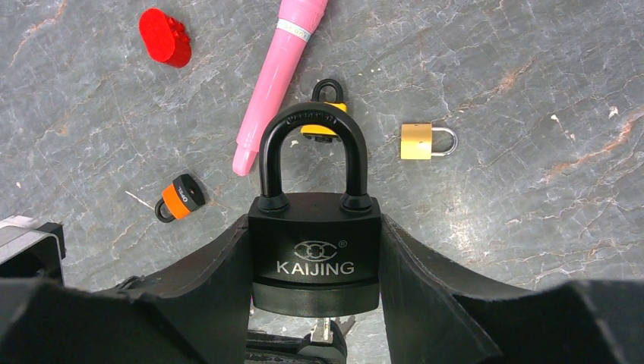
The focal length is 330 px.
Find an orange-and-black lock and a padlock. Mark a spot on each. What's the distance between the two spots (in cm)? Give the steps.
Orange-and-black lock: at (181, 200), depth: about 40.2 cm
Padlock: at (314, 229), depth: about 12.6 cm
Gap in the image plane: about 16.8 cm
Depth gap = 40.2 - 12.6 = 27.6 cm
Distance = sqrt(gap in the image plane^2 + depth gap^2) = sqrt(16.8^2 + 27.6^2) = 32.3 cm
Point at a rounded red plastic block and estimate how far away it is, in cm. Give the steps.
Pixel: (164, 36)
Edges: (146, 46), (184, 29)
Size in pixels = sqrt((184 - 146)^2 + (46 - 29)^2) = 42 px
Actual size: about 4.8 cm
Distance from the camera = focal length * actual size / size in pixels = 330 * 4.8 / 42 = 37.7 cm
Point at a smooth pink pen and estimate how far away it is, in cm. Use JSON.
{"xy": [289, 36], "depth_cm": 33.6}
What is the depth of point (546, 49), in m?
0.31
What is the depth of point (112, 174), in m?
0.46
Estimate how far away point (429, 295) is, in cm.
7.4
